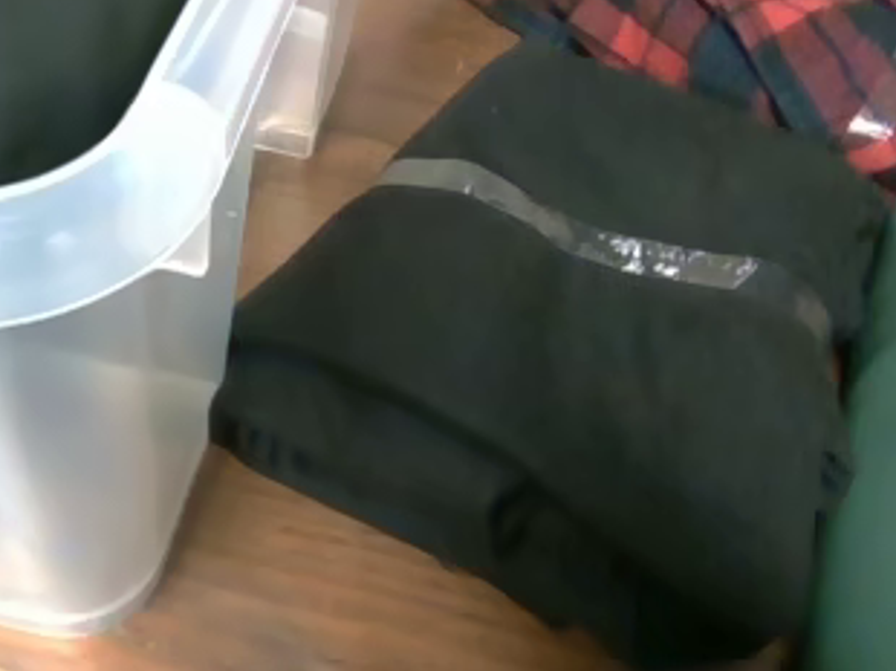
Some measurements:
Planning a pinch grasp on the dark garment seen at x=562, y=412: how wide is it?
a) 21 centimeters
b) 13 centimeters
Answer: b
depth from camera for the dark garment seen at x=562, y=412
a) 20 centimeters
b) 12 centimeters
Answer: a
